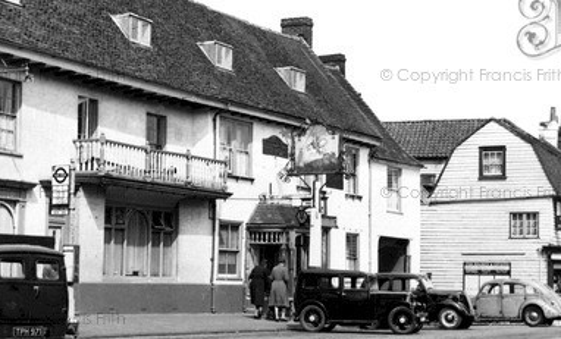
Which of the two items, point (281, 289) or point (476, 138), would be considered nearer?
point (281, 289)

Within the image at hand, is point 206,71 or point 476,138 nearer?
point 206,71

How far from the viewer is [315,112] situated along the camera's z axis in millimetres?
39313

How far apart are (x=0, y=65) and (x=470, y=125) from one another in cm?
3637

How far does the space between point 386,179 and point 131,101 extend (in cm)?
1703

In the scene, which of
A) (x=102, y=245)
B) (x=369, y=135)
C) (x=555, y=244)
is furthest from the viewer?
(x=555, y=244)

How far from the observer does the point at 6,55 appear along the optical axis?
25.8m

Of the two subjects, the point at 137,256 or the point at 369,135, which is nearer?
the point at 137,256

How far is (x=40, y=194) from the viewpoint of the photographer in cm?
2710

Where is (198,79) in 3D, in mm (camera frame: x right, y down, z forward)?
(-2551, -2802, 33129)

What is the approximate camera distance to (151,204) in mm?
31177

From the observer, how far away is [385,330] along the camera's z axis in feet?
93.2

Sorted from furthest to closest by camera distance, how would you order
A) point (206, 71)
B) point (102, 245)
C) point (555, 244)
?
point (555, 244) > point (206, 71) > point (102, 245)

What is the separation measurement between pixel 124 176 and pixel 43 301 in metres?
12.6

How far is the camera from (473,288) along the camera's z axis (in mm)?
53497

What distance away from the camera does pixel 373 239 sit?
43.5m

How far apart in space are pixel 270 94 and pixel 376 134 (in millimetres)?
7311

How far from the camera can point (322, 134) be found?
3398 centimetres

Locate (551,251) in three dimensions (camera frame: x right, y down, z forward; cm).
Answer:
(1337, 406, 5208)

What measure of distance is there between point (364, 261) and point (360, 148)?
4.62 metres

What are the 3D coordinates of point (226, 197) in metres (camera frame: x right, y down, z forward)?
(-1.67, 0.87, 32.92)

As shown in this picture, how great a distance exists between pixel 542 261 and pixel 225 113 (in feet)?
78.4

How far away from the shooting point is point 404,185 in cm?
4607
